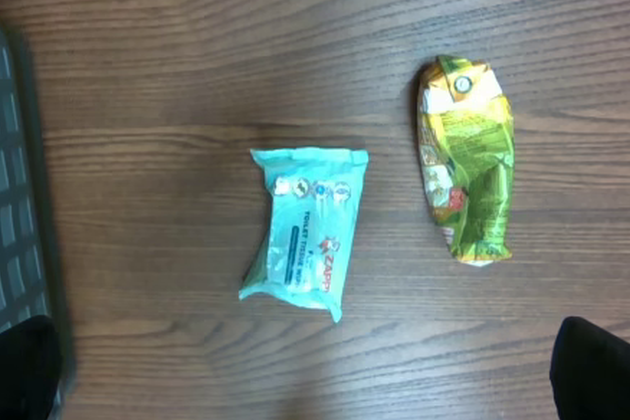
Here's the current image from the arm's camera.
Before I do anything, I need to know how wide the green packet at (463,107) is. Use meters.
0.063 meters
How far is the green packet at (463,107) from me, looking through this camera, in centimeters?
28.9 centimeters
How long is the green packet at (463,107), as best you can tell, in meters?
0.129 meters
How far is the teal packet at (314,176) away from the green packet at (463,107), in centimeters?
11.2 centimeters
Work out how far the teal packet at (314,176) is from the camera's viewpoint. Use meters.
0.339 meters
